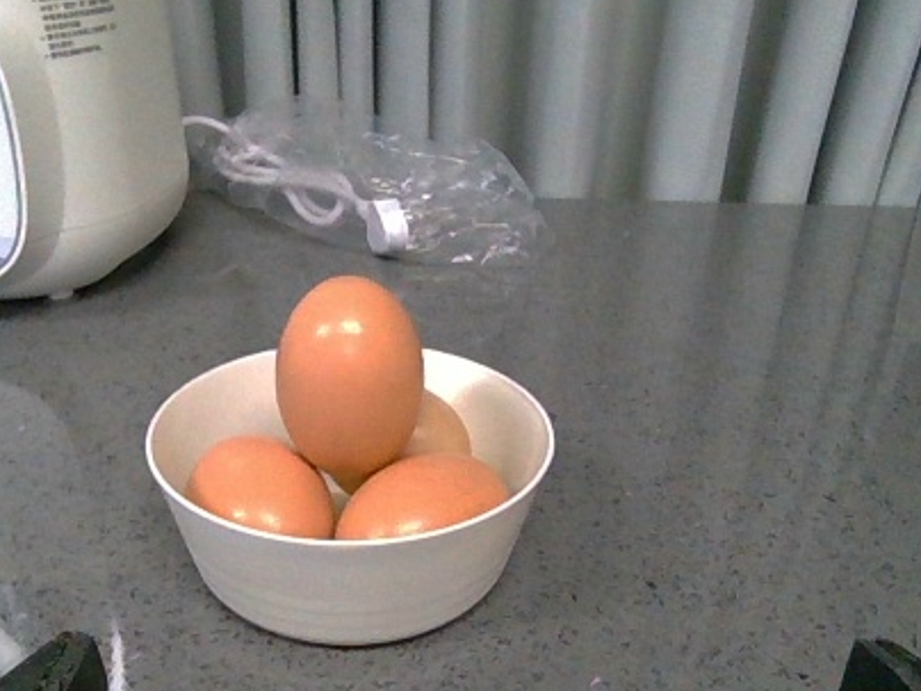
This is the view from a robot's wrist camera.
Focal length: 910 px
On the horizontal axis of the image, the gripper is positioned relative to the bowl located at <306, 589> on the right.
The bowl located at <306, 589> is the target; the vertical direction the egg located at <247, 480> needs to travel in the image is down.
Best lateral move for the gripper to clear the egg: right.
